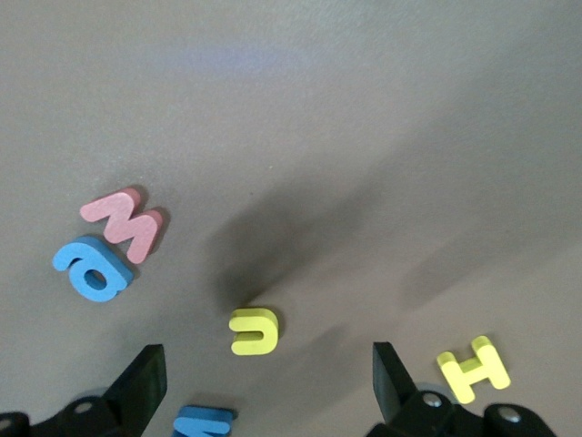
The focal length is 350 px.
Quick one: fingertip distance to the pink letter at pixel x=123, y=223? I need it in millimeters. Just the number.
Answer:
89
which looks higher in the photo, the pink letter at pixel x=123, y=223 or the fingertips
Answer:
the pink letter at pixel x=123, y=223
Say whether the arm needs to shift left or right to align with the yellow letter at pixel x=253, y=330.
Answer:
left
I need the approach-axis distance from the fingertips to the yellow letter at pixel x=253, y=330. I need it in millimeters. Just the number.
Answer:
22
